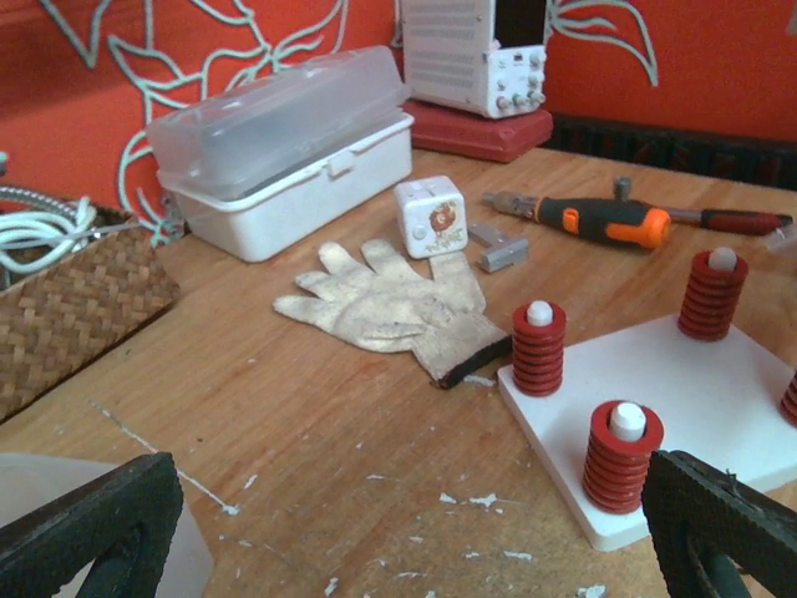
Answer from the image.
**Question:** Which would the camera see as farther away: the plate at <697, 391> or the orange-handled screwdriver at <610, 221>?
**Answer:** The orange-handled screwdriver.

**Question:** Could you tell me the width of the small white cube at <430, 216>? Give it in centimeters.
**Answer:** 6.0 cm.

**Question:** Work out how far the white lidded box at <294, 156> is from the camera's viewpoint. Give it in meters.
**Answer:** 0.473 m.

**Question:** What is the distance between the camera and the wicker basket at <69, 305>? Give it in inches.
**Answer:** 14.4 in.

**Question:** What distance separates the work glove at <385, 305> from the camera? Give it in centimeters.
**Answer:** 40.1 cm.

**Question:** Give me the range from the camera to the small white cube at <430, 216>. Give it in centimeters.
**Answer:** 43.1 cm.

